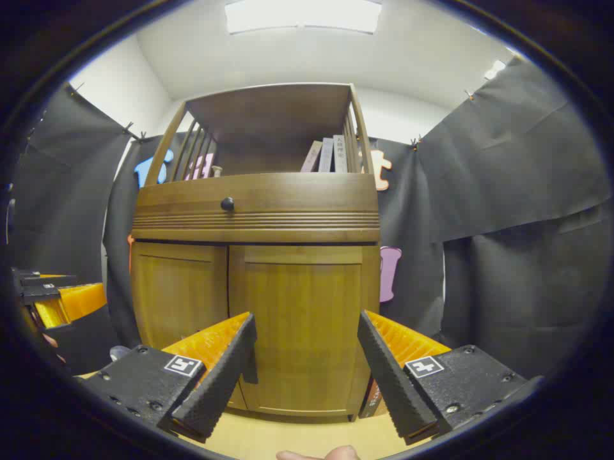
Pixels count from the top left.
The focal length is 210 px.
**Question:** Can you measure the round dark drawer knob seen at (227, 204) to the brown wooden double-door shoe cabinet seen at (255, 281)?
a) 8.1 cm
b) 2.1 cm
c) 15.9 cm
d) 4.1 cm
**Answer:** c

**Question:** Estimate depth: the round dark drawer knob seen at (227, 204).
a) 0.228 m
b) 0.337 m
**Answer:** b

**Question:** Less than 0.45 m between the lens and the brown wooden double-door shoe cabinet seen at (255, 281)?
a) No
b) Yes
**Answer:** b

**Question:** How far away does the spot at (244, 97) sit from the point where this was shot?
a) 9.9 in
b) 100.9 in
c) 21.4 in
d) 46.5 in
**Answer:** c

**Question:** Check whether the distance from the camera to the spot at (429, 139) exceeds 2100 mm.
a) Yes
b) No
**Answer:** b

